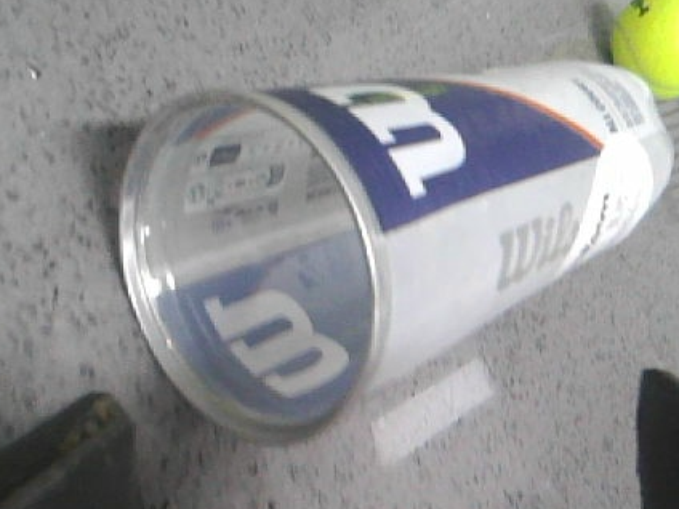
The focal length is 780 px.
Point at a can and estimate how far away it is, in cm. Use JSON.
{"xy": [322, 234], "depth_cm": 24.5}
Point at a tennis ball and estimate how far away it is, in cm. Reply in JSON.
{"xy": [670, 37], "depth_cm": 44.7}
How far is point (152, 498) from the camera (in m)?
0.177
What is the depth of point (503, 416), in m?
0.282
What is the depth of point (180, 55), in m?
0.226
